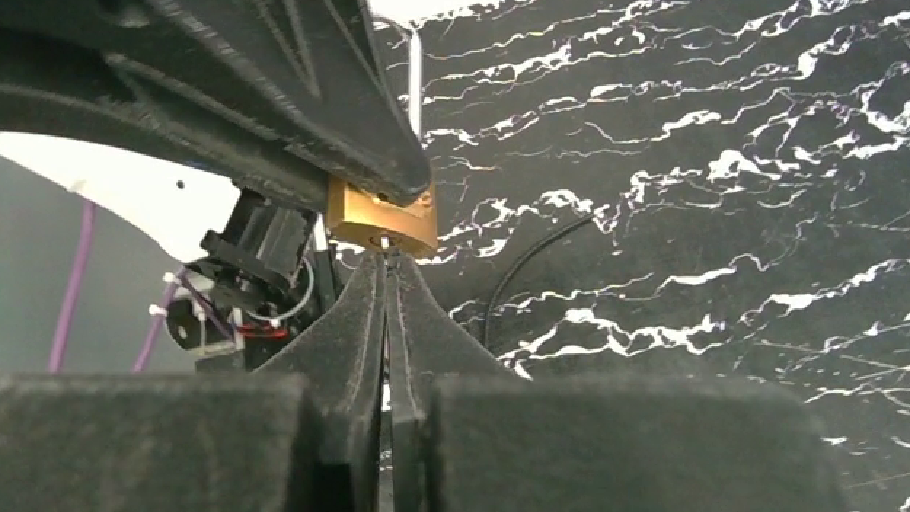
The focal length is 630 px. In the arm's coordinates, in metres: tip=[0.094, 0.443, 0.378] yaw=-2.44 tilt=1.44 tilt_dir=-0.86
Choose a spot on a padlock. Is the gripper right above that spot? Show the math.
Padlock: pixel (382, 221)
Spot straight below the gripper: (454, 475)
Error right in the picture ≈ 0.000 m
Error up in the picture ≈ 0.008 m
Picture right, in the arm's axes = (cos(yaw), sin(yaw)) = (cos(-2.44), sin(-2.44)) = (-0.764, -0.645)
Picture up, in the arm's axes = (-sin(yaw), cos(yaw)) = (0.645, -0.764)
Move = error right × picture right + error up × picture up = 0.000 × (-0.764, -0.645) + 0.008 × (0.645, -0.764) = (0.005, -0.006) m
Target = tip + move = (0.094, 0.443) + (0.005, -0.006) = (0.099, 0.437) m
Distance to move = √(0.005² + (-0.006)²) = 0.008 m
Lined up (within 0.02 m)? 0.008 < 0.02, so yes
